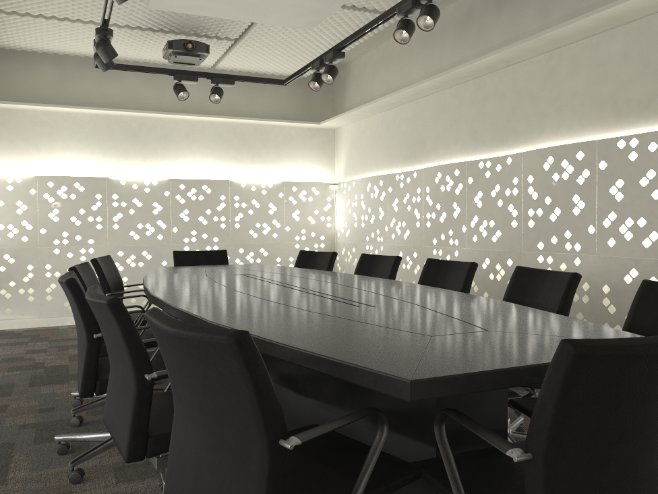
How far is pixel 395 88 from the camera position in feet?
18.1

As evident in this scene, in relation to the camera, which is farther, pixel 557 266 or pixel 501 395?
pixel 557 266

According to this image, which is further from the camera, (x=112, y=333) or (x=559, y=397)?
(x=112, y=333)

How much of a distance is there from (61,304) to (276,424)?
16.5 ft

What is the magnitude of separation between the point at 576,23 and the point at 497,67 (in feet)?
2.96

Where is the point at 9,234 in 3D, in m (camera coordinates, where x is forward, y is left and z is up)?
(5.49, 2.93, 0.11)

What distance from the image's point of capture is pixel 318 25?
15.3ft

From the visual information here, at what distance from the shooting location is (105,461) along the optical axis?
7.84 feet

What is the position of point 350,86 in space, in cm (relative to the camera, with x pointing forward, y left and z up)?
(639, -23, 171)

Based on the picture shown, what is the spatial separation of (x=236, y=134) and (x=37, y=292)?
249 centimetres

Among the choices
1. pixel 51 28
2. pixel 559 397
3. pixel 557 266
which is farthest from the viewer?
pixel 51 28

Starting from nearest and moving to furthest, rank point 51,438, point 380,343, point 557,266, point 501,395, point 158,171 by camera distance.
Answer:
1. point 380,343
2. point 501,395
3. point 51,438
4. point 557,266
5. point 158,171

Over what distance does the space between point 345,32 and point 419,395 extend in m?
4.25

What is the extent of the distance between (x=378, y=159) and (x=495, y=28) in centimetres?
188

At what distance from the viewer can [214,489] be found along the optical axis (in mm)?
1202

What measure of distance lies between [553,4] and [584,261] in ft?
5.32

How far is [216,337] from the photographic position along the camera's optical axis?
1.08 m

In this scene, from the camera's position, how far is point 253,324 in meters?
1.73

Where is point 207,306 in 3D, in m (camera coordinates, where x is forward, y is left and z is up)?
(2.11, 0.43, -0.21)

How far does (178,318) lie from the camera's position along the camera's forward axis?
2.08 m

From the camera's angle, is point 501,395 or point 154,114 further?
point 154,114

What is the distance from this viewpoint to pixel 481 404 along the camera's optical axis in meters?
1.53

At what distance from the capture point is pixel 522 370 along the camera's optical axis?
3.93 feet
